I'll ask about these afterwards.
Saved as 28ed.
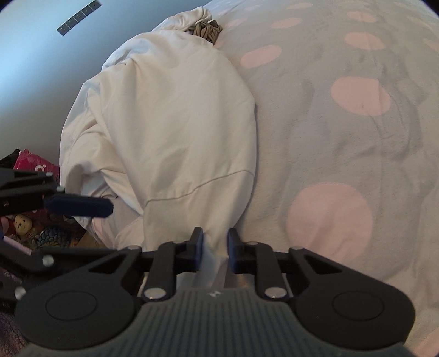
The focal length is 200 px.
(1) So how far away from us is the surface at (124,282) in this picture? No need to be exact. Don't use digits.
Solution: six centimetres
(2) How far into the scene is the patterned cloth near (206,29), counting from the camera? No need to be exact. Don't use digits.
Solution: thirty-five centimetres
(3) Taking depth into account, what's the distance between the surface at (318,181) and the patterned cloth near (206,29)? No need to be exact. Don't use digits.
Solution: forty-one centimetres
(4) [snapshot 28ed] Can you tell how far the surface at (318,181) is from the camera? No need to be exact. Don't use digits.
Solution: fifteen centimetres
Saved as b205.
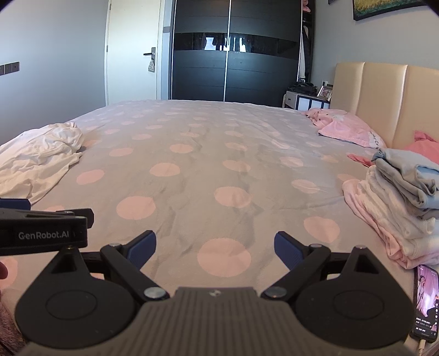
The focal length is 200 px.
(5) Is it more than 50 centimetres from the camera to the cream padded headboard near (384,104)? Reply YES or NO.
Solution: YES
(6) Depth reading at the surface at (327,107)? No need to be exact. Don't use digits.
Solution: one hundred forty-four centimetres
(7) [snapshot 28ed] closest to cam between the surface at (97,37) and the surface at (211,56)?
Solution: the surface at (211,56)
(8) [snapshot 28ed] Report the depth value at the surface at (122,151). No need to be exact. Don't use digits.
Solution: eighteen centimetres
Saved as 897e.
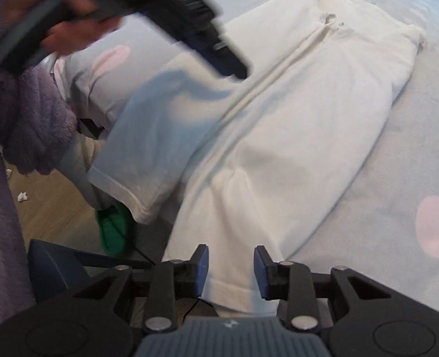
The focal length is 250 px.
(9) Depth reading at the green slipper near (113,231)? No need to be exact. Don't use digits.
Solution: sixty-six centimetres
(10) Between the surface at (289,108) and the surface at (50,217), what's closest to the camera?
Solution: the surface at (289,108)
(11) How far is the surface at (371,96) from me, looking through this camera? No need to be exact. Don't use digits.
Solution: twenty-three centimetres
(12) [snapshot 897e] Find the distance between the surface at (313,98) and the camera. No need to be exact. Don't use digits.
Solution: twenty-four centimetres
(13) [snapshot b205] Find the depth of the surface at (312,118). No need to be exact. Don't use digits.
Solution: one hundred twelve centimetres
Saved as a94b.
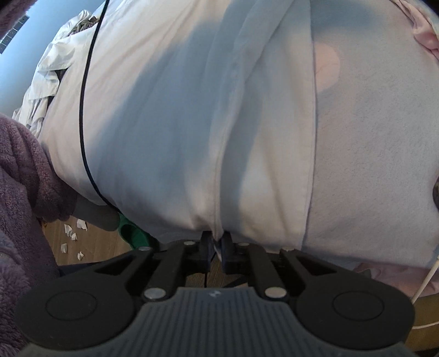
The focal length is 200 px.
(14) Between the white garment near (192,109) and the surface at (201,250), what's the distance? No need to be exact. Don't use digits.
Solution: eleven centimetres
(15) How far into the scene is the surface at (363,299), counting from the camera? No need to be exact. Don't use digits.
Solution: four centimetres
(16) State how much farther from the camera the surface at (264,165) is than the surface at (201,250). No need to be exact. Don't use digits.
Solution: two centimetres
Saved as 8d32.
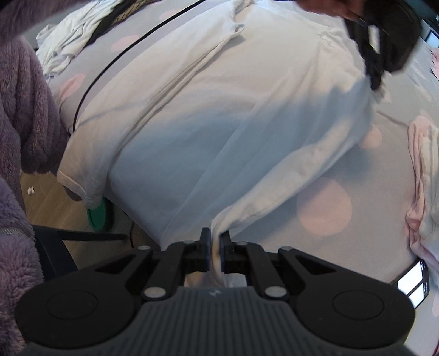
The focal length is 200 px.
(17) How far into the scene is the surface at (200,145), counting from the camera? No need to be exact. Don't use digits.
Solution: twenty-three centimetres
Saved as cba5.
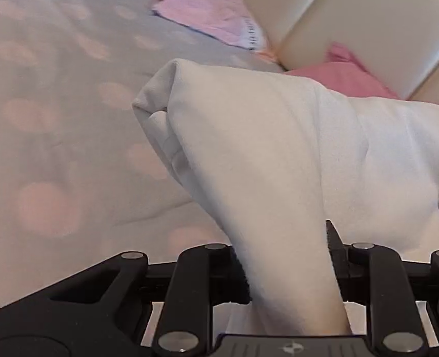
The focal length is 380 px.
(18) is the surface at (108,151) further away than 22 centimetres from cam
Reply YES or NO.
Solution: YES
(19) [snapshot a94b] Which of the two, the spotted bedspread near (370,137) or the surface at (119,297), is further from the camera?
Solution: the spotted bedspread near (370,137)
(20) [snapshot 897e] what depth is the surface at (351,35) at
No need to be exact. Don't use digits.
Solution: twenty-nine centimetres
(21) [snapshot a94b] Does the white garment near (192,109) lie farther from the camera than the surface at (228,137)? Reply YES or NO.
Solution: YES
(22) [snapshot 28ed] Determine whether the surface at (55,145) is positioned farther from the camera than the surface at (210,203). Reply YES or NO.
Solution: YES
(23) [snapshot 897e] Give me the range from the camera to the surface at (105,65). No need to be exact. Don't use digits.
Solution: thirty-two centimetres
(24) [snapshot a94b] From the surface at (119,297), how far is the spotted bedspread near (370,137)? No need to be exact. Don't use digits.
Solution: fourteen centimetres
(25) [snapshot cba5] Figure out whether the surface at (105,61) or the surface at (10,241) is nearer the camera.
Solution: the surface at (10,241)
